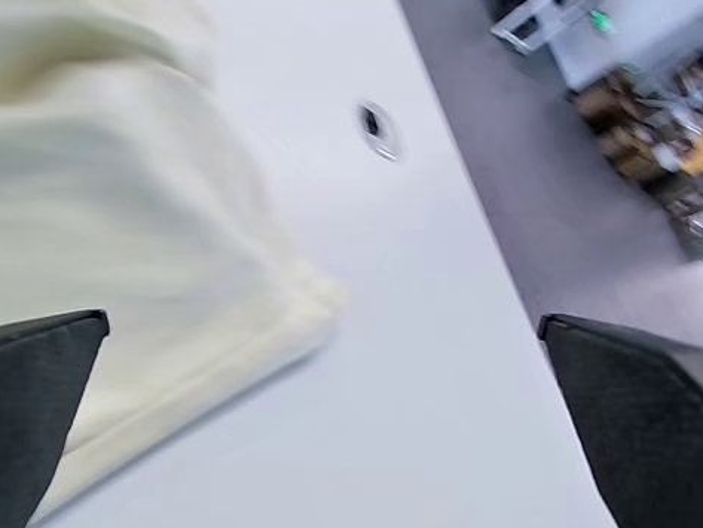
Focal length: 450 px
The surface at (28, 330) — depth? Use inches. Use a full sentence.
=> The camera sees the surface at (28, 330) at a depth of 2.8 inches.
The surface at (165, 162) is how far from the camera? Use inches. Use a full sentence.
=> The range from the camera to the surface at (165, 162) is 8.2 inches.
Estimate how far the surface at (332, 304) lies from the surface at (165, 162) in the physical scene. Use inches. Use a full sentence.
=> A string stretched from the surface at (165, 162) to the surface at (332, 304) would measure 4.6 inches.
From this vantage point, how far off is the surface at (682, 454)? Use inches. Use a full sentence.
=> The scene depth at the surface at (682, 454) is 2.4 inches.
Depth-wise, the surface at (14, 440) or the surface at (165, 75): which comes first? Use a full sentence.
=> Of the two, the surface at (14, 440) and the surface at (165, 75), the one nearest the camera is the surface at (14, 440).
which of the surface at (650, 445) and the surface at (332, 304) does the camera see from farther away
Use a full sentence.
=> Between the surface at (650, 445) and the surface at (332, 304), the greater distance from the camera belongs to the surface at (332, 304).
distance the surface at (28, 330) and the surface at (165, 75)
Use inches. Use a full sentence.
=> Taking depth into account, the surface at (28, 330) and the surface at (165, 75) are 7.8 inches apart.
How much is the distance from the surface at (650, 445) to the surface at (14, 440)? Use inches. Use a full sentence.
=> The distance separating the surface at (650, 445) and the surface at (14, 440) is roughly 3.7 inches.
